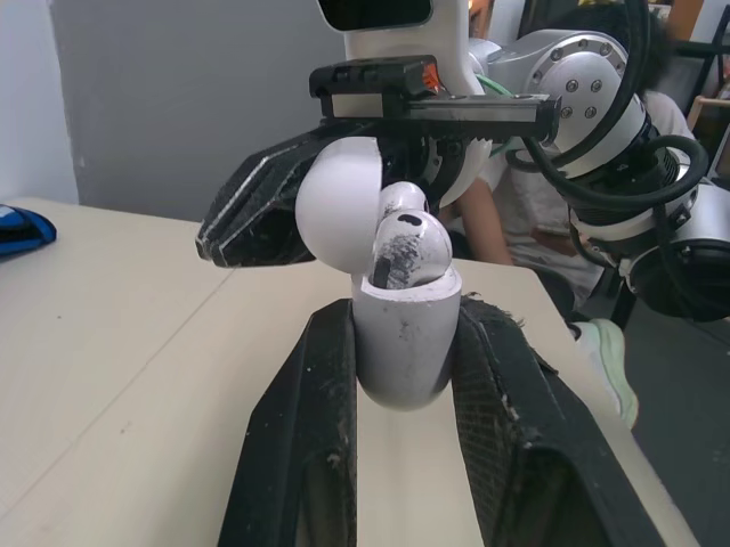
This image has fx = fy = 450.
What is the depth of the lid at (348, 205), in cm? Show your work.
Physical size ≈ 1.6 cm
Endpoints: (295, 205), (380, 205)
Size in the image = 380 − 295 = 85 px
Depth = focal length × physical size ÷ size in the image = 450 × 1.6 ÷ 85 = 8.5 cm
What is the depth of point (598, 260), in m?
0.308
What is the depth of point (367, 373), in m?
0.085
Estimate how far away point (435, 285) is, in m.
0.078
